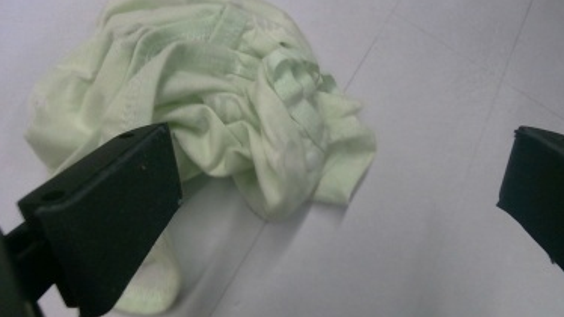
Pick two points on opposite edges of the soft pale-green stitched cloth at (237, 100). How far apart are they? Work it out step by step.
Actual size: about 14.9 cm
Opposite edges: (60, 63), (369, 129)
Apparent size = sqrt((369 - 60)^2 + (129 - 63)^2) = 316 px
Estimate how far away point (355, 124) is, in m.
0.163
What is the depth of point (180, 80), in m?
0.133
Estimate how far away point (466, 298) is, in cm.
17.4
